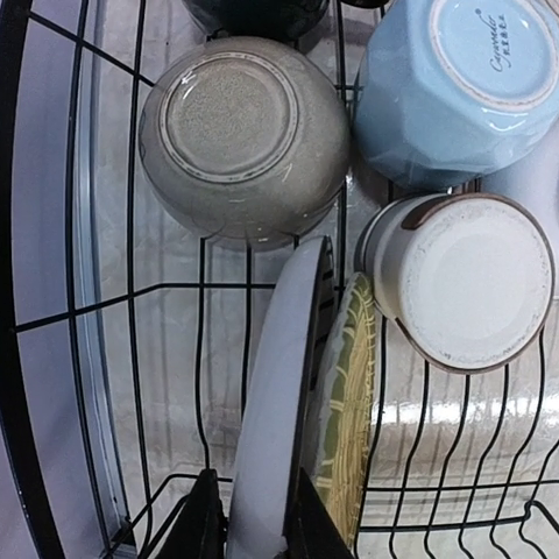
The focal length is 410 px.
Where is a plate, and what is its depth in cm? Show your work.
Position in the image: (274, 386)
Edges: (249, 392), (308, 404)
Span in the image = sqrt((308 - 249)**2 + (404 - 392)**2) = 60 px
Actual span ~ 1.3 cm
Depth = focal length * actual span / span in the image = 410 * 1.3 / 60 = 8.9 cm
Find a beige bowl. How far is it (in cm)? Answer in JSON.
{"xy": [242, 139], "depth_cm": 16.1}
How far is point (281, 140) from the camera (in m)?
0.160
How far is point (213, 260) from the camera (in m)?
0.258
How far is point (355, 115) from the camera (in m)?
0.183
